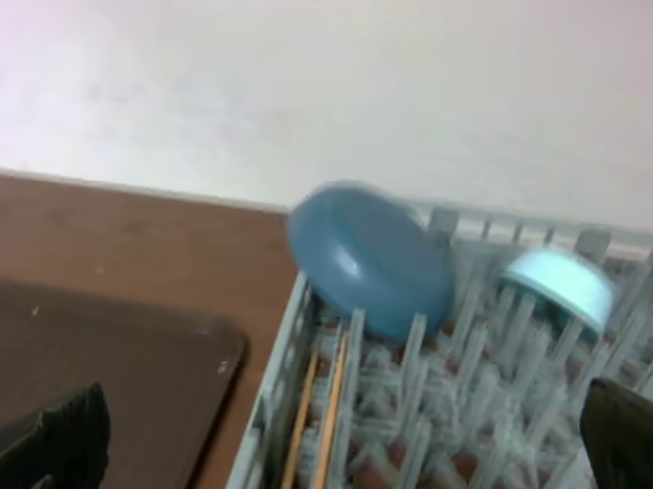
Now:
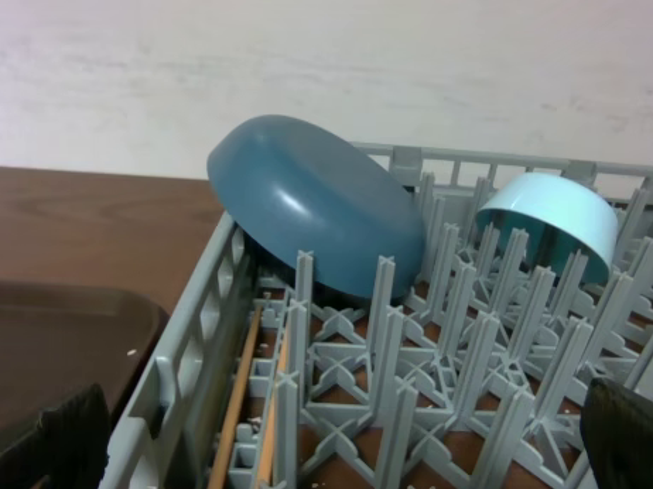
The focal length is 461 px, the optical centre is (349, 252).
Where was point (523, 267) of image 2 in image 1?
[534, 320]
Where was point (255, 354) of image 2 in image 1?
[315, 375]
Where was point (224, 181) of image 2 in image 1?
[299, 243]
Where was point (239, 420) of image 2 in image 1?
[304, 425]
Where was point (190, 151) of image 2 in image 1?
[263, 184]
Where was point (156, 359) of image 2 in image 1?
[264, 389]
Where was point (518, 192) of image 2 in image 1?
[530, 266]
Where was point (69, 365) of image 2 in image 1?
[181, 369]
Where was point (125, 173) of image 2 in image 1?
[208, 197]
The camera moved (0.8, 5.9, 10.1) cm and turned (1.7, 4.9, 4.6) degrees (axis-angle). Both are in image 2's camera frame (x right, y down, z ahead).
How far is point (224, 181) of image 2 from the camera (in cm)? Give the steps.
Match in image 1: (299, 243)
Lens distortion: small
Corrected for the turn = (299, 243) rotated by (-1.7, -4.9, -4.6) degrees = (259, 262)
Disparity in y = 262 - 181 = 81 px
Pixels from centre = 262 - 252 = 10 px
Depth = (focal length * move down - pixels from centre * move ahead) / disparity = (461 * 5.9 - 10 * 10.1) / 81 = (2719.9 - 101) / 81 = 2618.9 / 81 = 32.3 cm
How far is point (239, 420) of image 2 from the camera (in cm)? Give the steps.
Match in image 1: (304, 425)
Lens distortion: small
Corrected for the turn = (304, 425) rotated by (-1.7, -4.9, -4.6) degrees = (278, 448)
Disparity in x = 278 - 239 = 39 px
Pixels from centre = 278 - 349 = -71 px
Depth = (focal length * move right - pixels from centre * move ahead) / disparity = (461 * 0.8 - (-71) * 10.1) / 39 = (368.8 - (-717.1)) / 39 = 1085.9 / 39 = 27.8 cm
